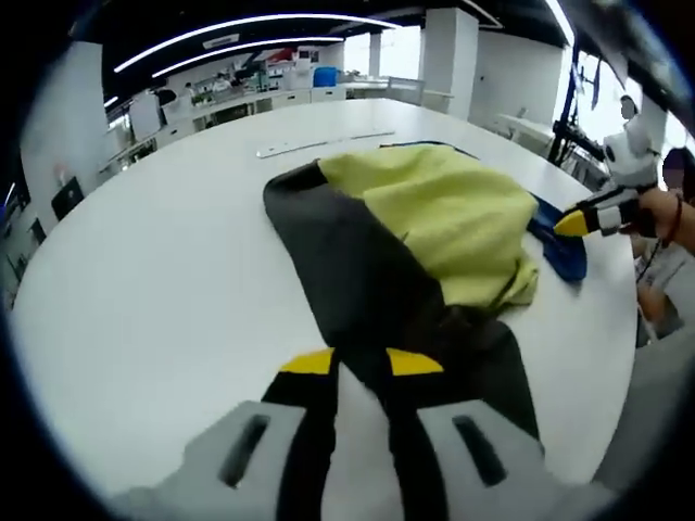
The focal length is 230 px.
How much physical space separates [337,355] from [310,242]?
8.4cm

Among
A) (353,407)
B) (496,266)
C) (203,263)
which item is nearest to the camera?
(353,407)

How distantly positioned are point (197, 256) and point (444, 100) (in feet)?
14.330

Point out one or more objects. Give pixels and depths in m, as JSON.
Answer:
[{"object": "white table", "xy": [163, 271], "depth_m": 0.166}, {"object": "thin pale strip", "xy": [320, 141], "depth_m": 0.399}]

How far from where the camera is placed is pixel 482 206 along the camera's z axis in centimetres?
13.9

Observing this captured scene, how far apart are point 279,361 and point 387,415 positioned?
0.229ft

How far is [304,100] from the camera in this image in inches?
74.30

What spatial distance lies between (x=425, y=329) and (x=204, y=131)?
37.78 inches

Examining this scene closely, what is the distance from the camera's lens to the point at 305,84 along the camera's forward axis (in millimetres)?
1864

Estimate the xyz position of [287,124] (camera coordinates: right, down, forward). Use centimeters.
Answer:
(-19.4, -35.9, 53.5)

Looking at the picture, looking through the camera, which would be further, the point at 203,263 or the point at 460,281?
the point at 203,263

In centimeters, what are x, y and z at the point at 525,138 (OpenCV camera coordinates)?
(168.4, -117.6, 162.3)

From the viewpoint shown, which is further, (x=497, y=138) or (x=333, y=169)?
(x=497, y=138)

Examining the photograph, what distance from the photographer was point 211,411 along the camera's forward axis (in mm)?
92

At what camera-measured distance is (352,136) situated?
424 millimetres

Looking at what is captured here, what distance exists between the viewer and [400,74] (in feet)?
14.439

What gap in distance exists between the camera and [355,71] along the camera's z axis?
427.9cm

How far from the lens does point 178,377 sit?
102 millimetres
